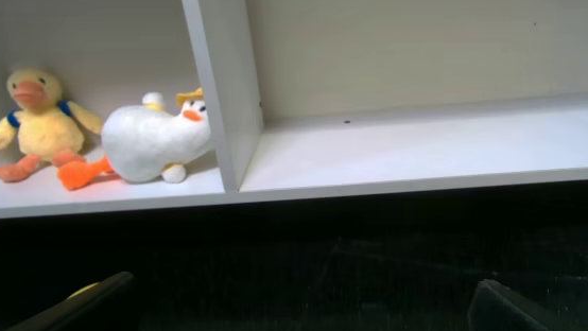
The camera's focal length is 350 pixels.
[request] Let me know the depth of the white goose seen at (158,140).
[reply] I'd estimate 32.9 centimeters.
[request] Let me know the depth of the white divider seen at (223,82).
[reply] I'd estimate 30.1 centimeters.
[request] Let me know the depth of the yellow duck seen at (33,110).
[reply] I'd estimate 40.5 centimeters.
[request] Let me know the depth of point (388,308).
[reply] I'd estimate 29.1 centimeters.
[request] Let me know the depth of point (260,56).
[reply] I'd estimate 44.9 centimeters.
